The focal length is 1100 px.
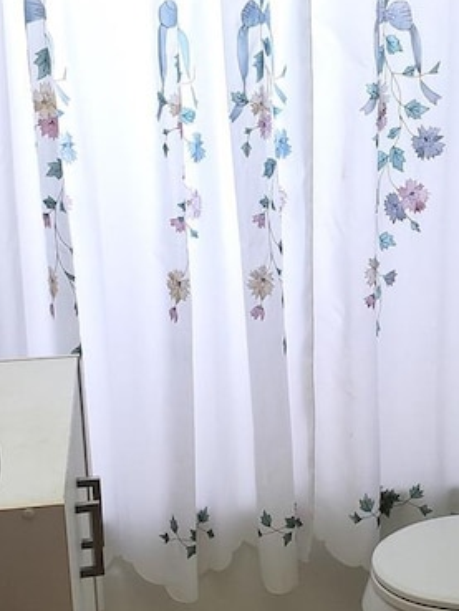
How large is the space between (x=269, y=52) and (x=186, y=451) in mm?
812

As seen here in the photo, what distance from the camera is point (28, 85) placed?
7.00ft

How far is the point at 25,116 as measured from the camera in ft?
7.06

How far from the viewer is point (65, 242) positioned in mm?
2161

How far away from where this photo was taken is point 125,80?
2.14m

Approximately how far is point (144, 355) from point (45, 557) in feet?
3.27

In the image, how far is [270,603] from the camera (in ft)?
8.21

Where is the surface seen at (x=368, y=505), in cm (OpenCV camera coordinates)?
(30, 44, 235)

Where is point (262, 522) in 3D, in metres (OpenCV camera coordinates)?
(0.07, 0.47, 2.34)

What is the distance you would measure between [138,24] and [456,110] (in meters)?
0.66

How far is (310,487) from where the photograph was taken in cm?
236

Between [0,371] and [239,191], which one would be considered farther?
[239,191]

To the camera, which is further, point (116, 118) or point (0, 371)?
point (116, 118)

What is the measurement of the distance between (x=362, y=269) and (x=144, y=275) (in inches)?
17.4

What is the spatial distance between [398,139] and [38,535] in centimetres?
127

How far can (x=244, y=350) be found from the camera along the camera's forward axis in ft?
7.51

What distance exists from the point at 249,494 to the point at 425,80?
0.95m

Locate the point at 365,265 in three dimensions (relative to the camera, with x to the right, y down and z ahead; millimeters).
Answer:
(281, -82, 2252)

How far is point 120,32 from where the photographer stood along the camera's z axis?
212cm

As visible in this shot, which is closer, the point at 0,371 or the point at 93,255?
the point at 0,371

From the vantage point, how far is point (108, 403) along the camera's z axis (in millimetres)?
2255
